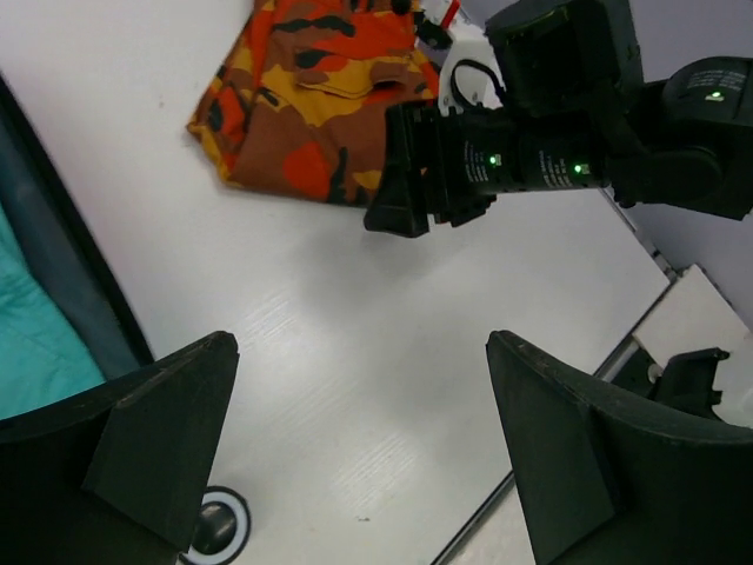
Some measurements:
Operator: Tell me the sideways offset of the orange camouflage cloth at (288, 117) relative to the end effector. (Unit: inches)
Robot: left by 3.4
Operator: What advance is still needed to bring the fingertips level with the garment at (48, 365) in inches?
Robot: 2.8
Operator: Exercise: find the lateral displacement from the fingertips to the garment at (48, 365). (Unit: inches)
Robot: left by 8.4
